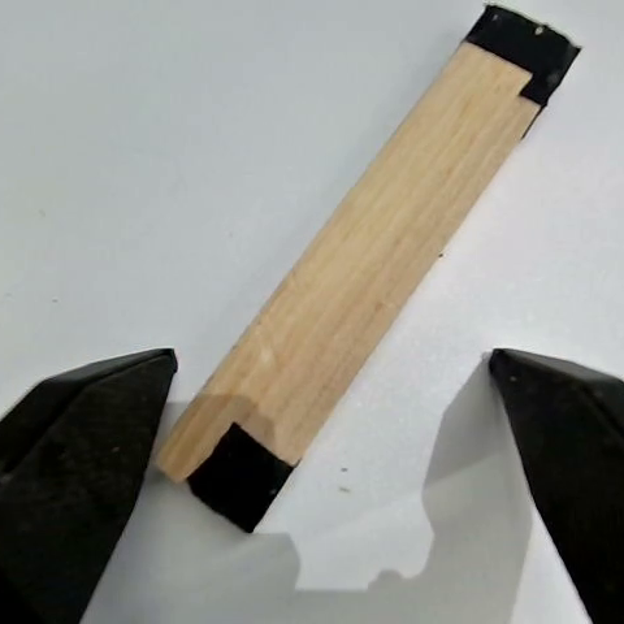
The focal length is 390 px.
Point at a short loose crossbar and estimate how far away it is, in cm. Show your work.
Position in the image: (371, 247)
Edge pixels: (322, 227), (413, 290)
Apparent span = sqrt((413 - 322)**2 + (290 - 227)**2) = 111 px
Actual span ~ 2.8 cm
Distance = focal length * actual span / apparent span = 390 * 2.8 / 111 = 9.8 cm
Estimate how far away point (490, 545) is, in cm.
9.4
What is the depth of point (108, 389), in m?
0.072
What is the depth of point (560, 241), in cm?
10.9
